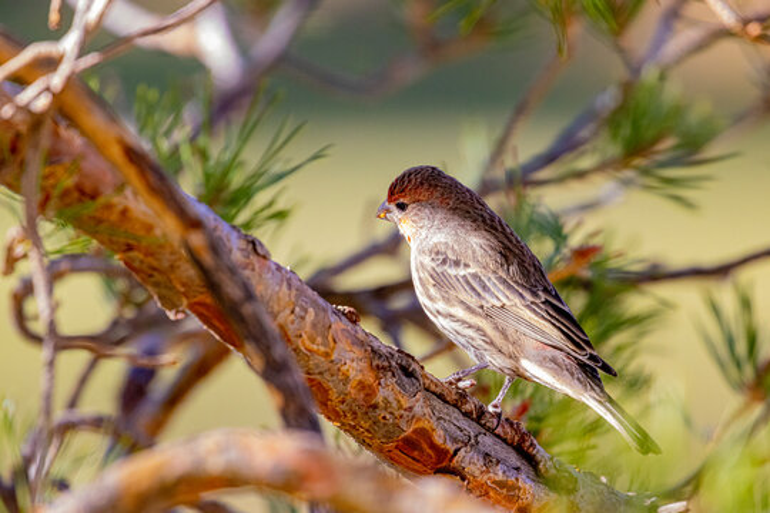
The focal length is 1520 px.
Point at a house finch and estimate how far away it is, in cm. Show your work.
Position in the image: (496, 297)
Edges: (397, 180), (639, 451)
Span in the image = sqrt((639 - 397)^2 + (451 - 180)^2) = 363 px
Physical span ≈ 13.0 cm
Distance from the camera = focal length * physical span / span in the image = 1520 * 13.0 / 363 = 54.4 cm
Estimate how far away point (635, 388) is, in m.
0.50
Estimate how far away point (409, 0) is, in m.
0.66
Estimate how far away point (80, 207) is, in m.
0.35
